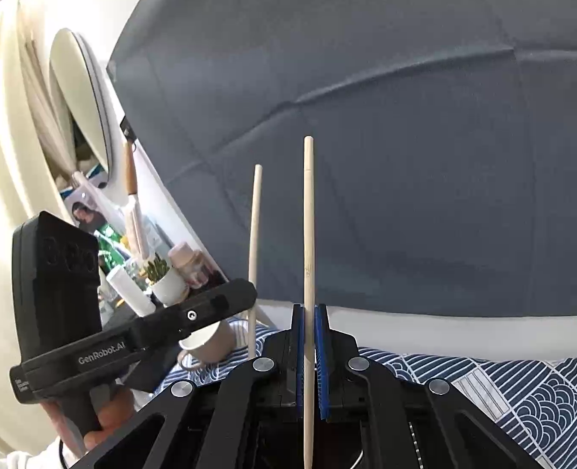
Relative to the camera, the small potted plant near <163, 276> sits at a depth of 54 cm.
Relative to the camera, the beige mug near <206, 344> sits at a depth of 40 cm.
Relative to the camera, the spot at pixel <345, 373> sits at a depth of 7 cm.
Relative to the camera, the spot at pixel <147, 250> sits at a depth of 49 cm.
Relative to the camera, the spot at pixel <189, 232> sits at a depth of 57 cm.
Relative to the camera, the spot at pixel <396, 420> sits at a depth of 5 cm.
